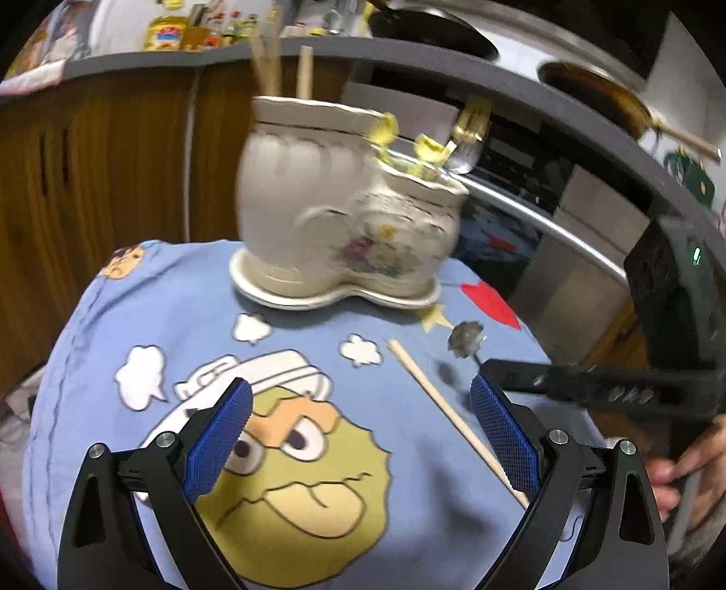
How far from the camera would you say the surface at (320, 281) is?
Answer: 0.200 meters
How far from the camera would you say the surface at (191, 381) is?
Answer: 0.143 meters
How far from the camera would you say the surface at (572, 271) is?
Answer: 0.355 meters
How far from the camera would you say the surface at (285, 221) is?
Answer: 0.156 meters
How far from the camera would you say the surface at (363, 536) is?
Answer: 0.100 meters
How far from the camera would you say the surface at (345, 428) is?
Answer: 0.150 meters
